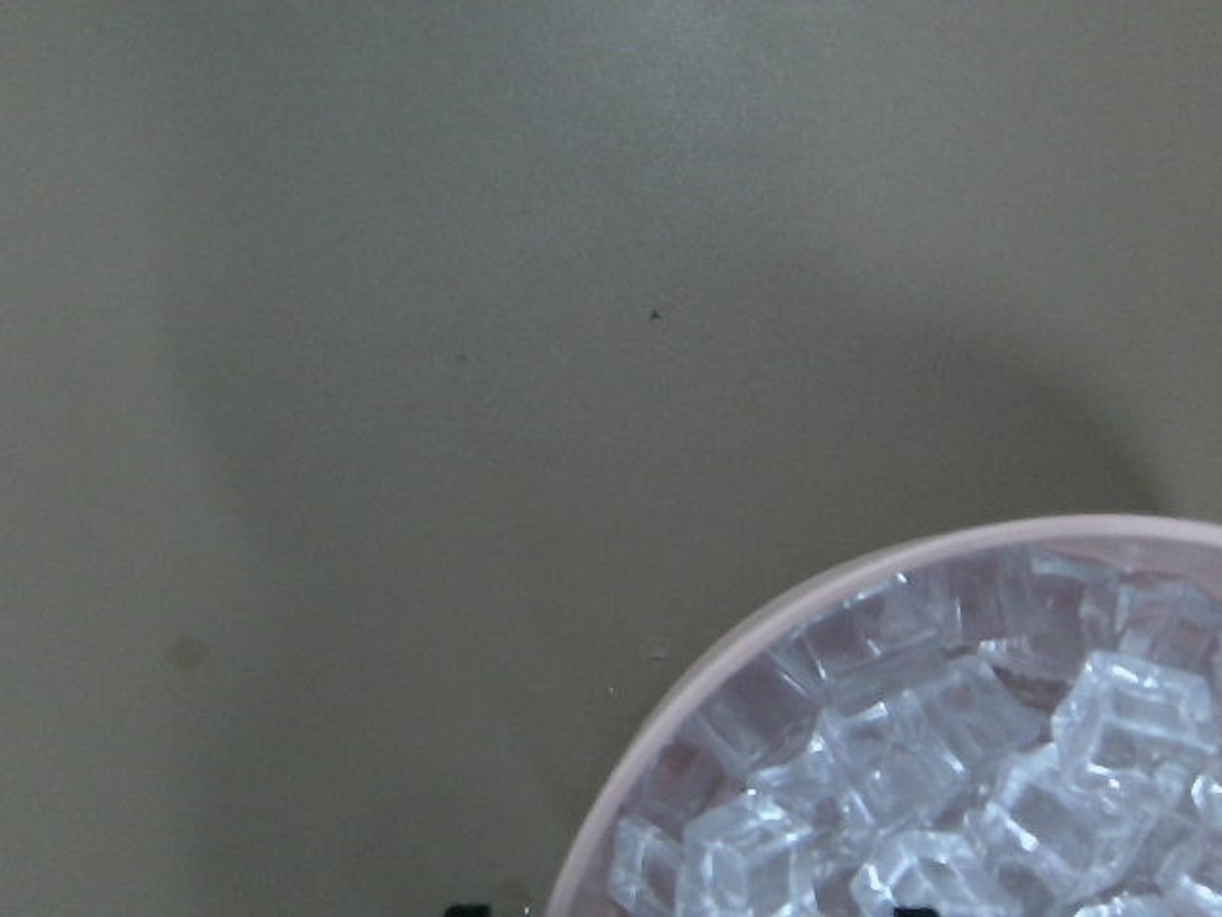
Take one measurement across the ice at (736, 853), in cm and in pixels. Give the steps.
Physical span ≈ 2.8 cm
Edge pixels: (684, 853), (812, 853)
Span in pixels = 812 − 684 = 128 px
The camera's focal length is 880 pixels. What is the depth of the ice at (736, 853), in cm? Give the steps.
Depth = focal length × physical span ÷ span in pixels = 880 × 2.8 ÷ 128 = 19.2 cm
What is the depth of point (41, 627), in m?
0.249
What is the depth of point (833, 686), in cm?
19.0
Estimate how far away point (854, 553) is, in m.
0.248
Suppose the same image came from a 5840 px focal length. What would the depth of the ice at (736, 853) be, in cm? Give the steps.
Depth = focal length × physical span ÷ span in pixels = 5840 × 2.8 ÷ 128 = 127.7 cm
